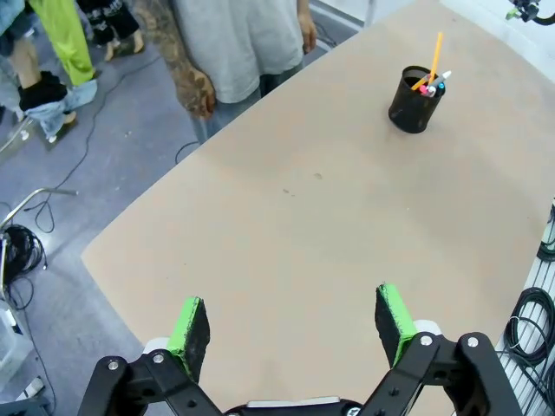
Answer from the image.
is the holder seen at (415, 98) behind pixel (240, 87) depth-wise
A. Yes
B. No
B. No
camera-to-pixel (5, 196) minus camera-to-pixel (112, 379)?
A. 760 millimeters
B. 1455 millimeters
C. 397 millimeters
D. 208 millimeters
B. 1455 millimeters
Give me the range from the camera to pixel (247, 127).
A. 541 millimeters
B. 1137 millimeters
A. 541 millimeters
